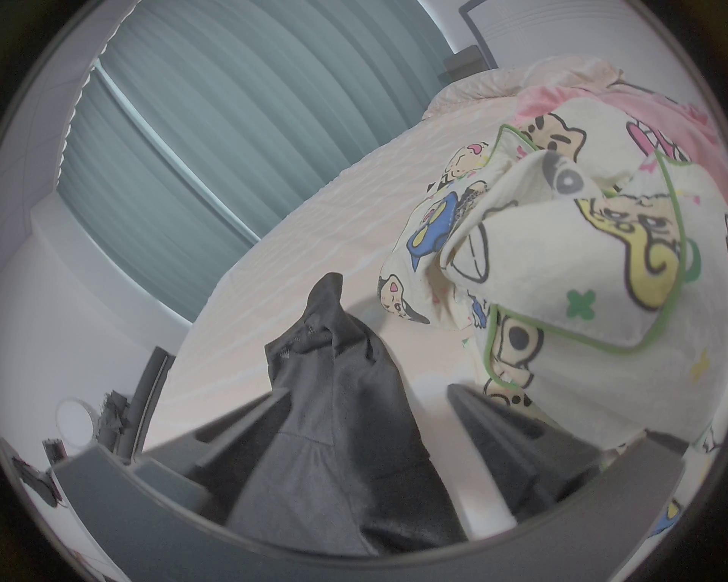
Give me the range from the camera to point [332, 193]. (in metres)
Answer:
0.622
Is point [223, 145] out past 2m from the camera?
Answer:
No.
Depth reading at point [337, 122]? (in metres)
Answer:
0.908
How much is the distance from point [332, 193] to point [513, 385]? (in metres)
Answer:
0.691
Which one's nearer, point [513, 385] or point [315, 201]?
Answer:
point [513, 385]
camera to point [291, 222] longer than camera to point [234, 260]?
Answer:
No.
